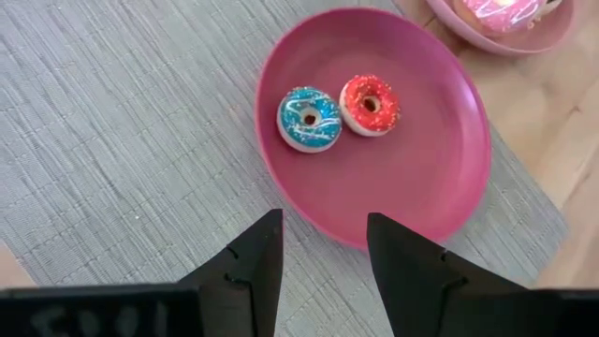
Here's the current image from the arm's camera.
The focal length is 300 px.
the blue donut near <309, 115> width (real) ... 5 cm
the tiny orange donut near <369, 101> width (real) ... 5 cm
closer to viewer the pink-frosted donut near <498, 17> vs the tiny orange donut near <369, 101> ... the tiny orange donut
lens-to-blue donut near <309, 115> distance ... 23 cm
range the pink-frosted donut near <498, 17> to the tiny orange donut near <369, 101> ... 16 cm
